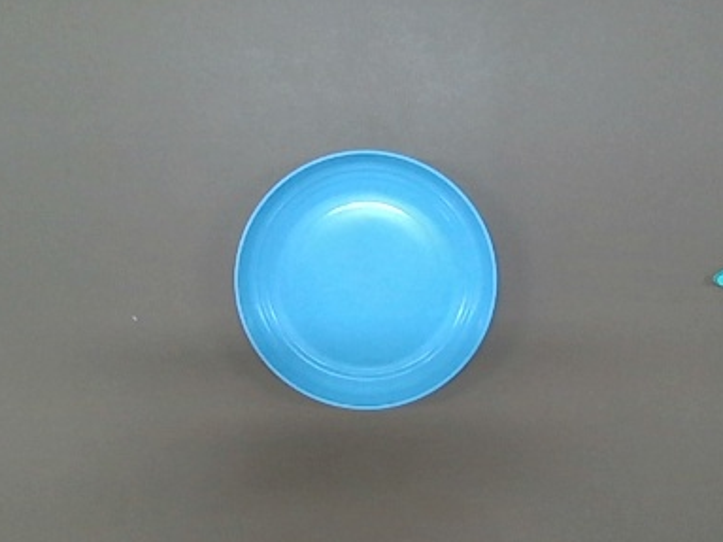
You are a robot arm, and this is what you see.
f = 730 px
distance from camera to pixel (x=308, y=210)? about 564 mm
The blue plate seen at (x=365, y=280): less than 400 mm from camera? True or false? false
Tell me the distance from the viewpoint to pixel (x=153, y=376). about 588 mm
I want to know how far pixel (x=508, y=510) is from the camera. about 595 mm
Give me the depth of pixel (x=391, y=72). about 558 mm
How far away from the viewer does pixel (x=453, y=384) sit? about 584 mm
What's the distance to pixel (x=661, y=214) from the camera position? about 566 mm
